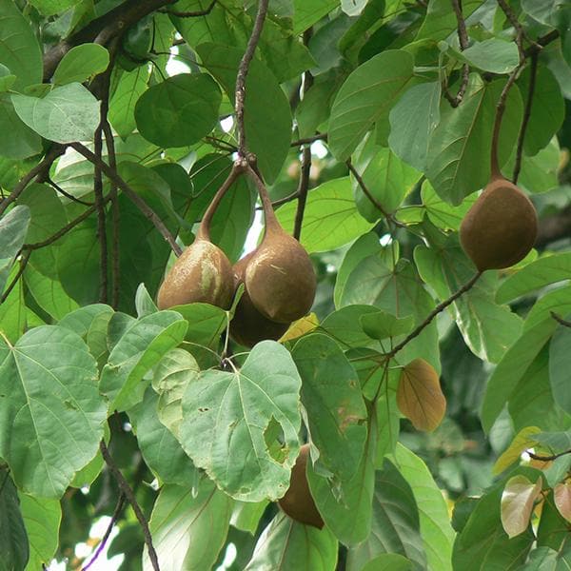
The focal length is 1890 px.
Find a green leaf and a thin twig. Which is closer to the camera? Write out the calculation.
Green leaf: pixel (246, 423), depth ≈ 101.1 cm
Thin twig: pixel (525, 116), depth ≈ 140.4 cm
Depths: 101.1 < 140.4
Answer: green leaf
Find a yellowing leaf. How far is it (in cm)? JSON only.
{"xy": [421, 395], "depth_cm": 139.5}
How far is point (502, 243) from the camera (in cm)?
120.6
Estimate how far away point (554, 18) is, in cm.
134.9
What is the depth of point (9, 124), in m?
1.203
